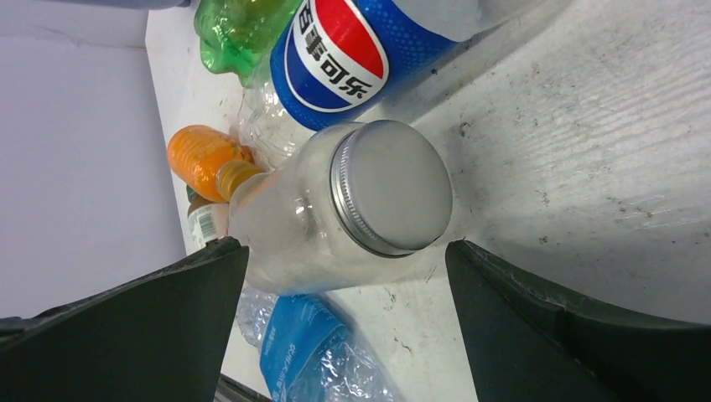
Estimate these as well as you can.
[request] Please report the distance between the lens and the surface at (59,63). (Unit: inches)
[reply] 28.4 inches
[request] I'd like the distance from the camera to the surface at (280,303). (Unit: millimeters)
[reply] 279 millimeters
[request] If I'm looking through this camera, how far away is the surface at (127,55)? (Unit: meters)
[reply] 0.798 meters
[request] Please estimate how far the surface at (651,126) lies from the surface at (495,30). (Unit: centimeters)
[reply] 6.4 centimeters
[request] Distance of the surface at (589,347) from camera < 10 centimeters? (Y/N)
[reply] Y
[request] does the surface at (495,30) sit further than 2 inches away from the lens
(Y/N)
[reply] Y
